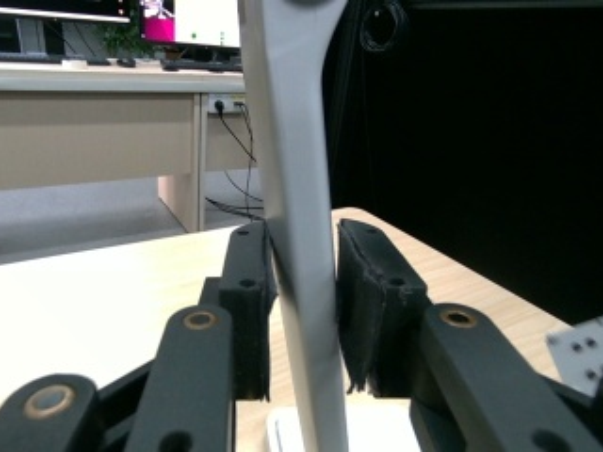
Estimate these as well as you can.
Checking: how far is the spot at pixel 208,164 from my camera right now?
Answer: 1.80 meters
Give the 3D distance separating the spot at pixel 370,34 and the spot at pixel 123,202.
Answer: 1.54 meters
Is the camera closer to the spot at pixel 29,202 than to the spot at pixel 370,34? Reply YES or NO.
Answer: NO
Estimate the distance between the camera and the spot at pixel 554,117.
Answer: 1.08 meters
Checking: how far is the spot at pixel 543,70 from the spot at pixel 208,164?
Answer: 1.26 meters
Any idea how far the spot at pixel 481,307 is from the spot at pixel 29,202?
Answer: 2.27 meters
